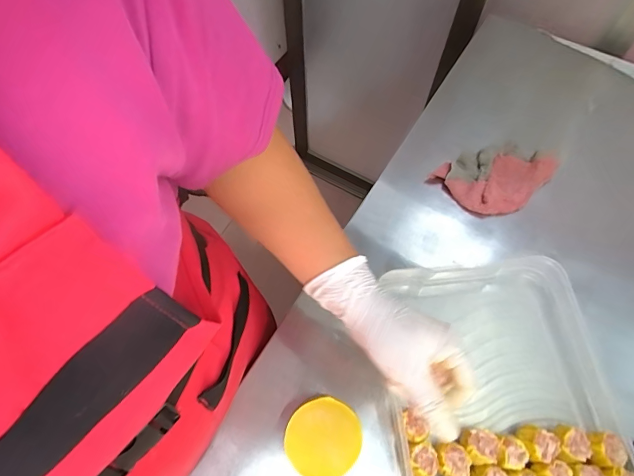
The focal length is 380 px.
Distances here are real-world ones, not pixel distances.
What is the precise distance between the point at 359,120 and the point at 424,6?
1.564ft

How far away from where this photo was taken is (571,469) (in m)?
0.352

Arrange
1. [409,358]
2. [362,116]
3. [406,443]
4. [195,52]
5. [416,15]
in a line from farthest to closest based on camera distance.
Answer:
[362,116], [416,15], [406,443], [409,358], [195,52]

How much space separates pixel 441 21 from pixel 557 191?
1.888ft

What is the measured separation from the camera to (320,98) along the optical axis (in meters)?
1.499

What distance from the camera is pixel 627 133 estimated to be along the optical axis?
0.644m

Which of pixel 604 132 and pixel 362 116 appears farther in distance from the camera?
pixel 362 116

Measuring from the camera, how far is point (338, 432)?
0.372 metres

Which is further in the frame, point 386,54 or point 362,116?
point 362,116

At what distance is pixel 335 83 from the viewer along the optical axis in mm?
1485

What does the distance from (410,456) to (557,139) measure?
2.119 ft

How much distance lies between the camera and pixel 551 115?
0.708 m

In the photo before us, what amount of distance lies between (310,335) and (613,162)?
24.21 inches

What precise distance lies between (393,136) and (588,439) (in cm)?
122.7

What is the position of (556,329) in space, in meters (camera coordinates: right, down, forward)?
(0.278, 0.106, 0.441)

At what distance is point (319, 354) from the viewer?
568 millimetres

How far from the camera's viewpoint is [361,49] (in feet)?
4.206

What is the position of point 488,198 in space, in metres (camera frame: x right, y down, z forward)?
(0.227, -0.052, 0.503)

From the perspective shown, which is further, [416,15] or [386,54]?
[386,54]

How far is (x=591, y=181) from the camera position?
0.723 meters

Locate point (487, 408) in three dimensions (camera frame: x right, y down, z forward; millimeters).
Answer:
(181, 181, 403)

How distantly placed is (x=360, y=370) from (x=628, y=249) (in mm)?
602

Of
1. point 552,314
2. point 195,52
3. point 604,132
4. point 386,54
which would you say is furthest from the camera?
point 386,54
